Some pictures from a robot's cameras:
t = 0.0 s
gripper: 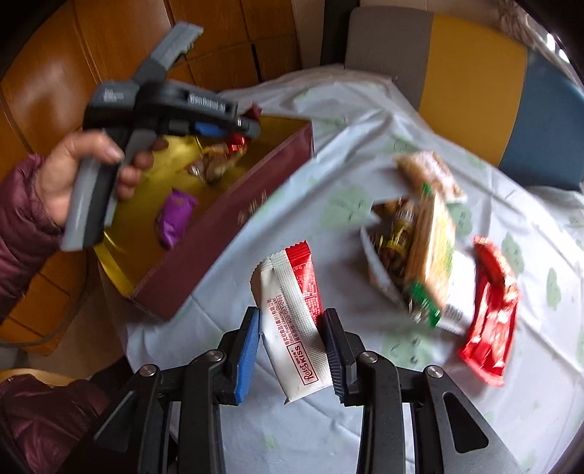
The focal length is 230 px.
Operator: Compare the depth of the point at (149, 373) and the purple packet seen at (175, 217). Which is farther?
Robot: The purple packet seen at (175, 217) is farther.
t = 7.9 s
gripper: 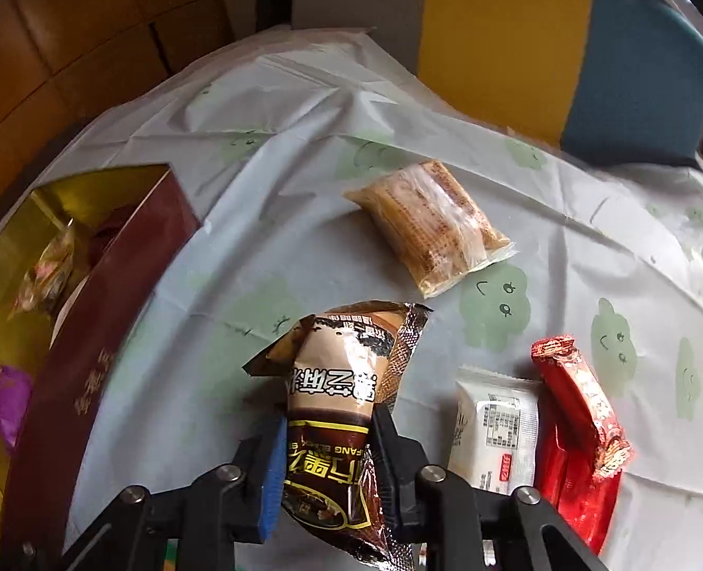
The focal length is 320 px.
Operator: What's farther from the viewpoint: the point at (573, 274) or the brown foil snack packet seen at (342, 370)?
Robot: Looks like the point at (573, 274).
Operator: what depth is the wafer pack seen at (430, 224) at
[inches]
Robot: Somewhere near 6.6 inches.
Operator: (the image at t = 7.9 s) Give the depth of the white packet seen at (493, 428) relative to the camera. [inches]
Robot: It's 4.7 inches away.
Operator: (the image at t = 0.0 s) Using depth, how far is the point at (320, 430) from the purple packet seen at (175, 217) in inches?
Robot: I get 8.8 inches.
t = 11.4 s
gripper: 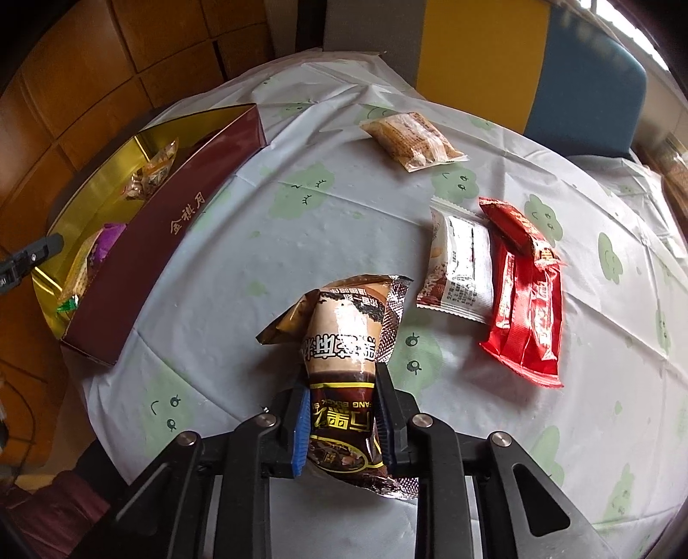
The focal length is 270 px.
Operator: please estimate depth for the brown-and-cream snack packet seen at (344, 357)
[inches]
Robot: About 4.1 inches.
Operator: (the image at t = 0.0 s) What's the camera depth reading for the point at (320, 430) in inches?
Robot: Looks like 4.8 inches.
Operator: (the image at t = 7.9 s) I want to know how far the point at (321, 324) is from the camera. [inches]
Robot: Estimated at 4.5 inches.
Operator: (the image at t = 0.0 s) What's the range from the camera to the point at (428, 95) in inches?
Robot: About 22.1 inches.
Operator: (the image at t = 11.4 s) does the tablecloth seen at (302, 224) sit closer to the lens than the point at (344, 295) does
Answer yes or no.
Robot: No
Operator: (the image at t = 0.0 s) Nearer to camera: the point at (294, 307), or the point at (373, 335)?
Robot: That's the point at (294, 307).
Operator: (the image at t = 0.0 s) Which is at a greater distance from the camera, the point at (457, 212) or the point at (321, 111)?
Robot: The point at (321, 111), by depth.
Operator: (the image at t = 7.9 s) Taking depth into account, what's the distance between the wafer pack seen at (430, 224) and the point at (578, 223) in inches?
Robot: Somewhere around 5.4 inches.
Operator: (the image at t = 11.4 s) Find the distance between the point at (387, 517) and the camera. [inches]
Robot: I'd estimate 3.9 inches.
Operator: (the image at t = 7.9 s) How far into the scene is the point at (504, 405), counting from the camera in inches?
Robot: About 5.0 inches.
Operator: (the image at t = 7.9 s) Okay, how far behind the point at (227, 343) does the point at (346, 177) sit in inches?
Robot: Depth difference is 2.4 inches.
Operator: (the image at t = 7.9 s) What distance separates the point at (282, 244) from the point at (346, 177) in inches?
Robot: Around 2.7 inches.
